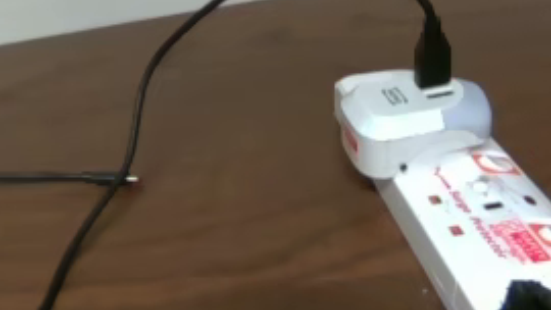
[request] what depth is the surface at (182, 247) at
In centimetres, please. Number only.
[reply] 35.2
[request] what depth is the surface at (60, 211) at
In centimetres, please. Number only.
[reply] 38.2
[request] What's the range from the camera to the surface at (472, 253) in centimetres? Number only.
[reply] 30.9
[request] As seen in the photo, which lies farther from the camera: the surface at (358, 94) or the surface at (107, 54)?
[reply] surface at (107, 54)
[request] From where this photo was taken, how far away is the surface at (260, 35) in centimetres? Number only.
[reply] 55.0
